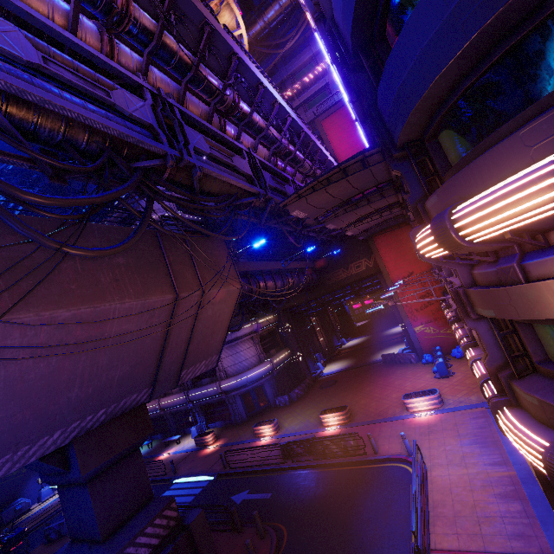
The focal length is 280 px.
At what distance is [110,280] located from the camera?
27.9ft

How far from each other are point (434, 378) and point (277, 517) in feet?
48.6

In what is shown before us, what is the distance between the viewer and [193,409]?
3077 cm

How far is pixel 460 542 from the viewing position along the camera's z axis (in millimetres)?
8828

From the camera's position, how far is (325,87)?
3653 centimetres

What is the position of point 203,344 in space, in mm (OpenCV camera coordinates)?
(-3544, 3293, 13422)

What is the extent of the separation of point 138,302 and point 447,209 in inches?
350

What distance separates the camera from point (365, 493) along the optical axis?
1265 centimetres

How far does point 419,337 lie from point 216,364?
64.4 feet

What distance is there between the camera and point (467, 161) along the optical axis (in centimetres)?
567

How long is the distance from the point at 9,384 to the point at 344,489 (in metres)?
14.1

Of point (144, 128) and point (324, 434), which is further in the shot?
point (324, 434)

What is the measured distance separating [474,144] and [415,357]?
2430 centimetres

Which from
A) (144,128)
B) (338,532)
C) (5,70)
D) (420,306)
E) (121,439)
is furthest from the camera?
(420,306)

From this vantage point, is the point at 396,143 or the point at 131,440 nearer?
the point at 396,143

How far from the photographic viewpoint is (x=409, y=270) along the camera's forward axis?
25.9 metres

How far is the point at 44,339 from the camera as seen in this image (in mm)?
6992

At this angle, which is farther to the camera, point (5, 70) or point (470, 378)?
point (470, 378)

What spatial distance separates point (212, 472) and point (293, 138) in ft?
76.9

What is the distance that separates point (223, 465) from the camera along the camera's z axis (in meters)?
19.7

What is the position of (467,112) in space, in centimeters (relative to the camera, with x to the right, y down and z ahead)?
(380, -326, 551)

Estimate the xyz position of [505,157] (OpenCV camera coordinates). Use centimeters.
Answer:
(373, -195, 454)

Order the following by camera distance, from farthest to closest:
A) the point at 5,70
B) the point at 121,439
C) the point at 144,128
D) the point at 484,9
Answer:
the point at 121,439 → the point at 144,128 → the point at 5,70 → the point at 484,9
